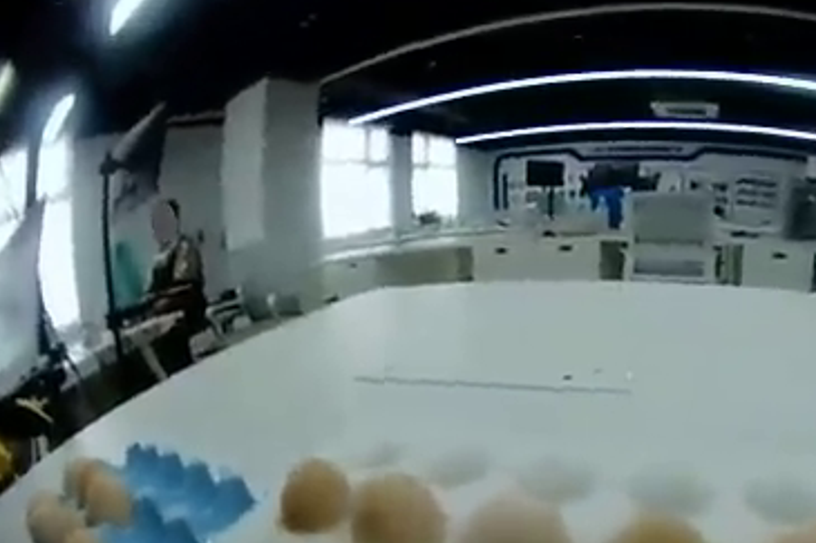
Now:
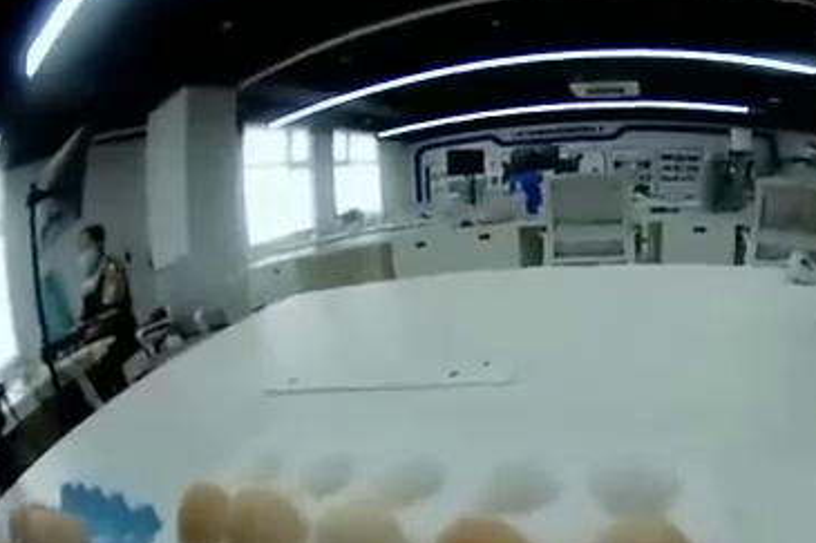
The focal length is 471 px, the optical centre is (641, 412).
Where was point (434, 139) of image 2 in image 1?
[514, 149]
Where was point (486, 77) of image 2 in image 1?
[566, 90]
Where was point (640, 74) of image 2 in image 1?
[719, 97]
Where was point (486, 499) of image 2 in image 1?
[636, 500]
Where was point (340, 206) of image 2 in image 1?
[418, 207]
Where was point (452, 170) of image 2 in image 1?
[531, 181]
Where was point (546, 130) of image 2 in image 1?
[624, 147]
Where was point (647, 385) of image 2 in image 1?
[761, 404]
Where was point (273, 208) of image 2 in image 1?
[350, 204]
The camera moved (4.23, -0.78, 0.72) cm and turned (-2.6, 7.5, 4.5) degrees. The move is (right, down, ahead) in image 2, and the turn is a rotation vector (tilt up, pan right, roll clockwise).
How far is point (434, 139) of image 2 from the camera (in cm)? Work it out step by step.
Match in image 1: (514, 149)
Lens distortion: too large to triangulate
Depth ≈ 574.7 cm
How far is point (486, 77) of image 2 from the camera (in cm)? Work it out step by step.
Match in image 1: (566, 90)
Lens distortion: too large to triangulate
Depth ≈ 470.8 cm
